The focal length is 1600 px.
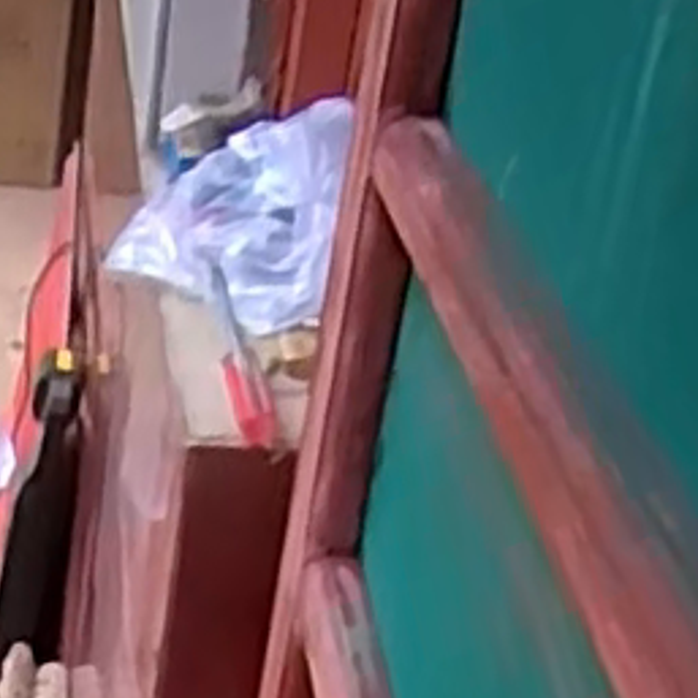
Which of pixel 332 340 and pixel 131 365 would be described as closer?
pixel 332 340

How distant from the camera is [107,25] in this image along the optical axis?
2.826 m

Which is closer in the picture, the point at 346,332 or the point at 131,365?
the point at 346,332

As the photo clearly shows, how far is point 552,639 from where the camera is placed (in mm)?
708

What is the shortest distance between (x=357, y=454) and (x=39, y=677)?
107.9 centimetres

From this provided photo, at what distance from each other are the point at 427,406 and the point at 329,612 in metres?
0.104

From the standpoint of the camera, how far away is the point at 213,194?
106.6 cm

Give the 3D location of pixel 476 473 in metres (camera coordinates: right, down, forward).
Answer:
(0.057, 0.056, 0.727)

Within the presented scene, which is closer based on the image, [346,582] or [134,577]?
[346,582]

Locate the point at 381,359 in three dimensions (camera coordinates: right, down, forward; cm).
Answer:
(1.5, 0.5, 73.4)

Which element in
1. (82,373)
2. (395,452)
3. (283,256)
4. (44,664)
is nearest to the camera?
(395,452)

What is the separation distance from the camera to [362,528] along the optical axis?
755mm

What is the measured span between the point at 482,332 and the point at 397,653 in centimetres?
28.7

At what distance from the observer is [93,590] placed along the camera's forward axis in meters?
1.814

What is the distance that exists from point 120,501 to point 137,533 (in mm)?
42

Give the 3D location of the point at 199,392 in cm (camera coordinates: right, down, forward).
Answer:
(-8.3, 2.4, 89.2)

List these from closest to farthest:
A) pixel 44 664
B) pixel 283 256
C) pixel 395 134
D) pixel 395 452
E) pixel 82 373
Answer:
pixel 395 134 → pixel 395 452 → pixel 283 256 → pixel 44 664 → pixel 82 373

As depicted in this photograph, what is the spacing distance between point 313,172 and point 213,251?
8.6cm

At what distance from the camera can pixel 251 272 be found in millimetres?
1008

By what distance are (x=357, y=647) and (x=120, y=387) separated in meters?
1.243

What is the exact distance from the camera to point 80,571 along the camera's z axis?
72.63 inches

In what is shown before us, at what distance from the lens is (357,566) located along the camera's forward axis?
76.2 centimetres

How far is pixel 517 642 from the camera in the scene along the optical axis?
2.350 ft
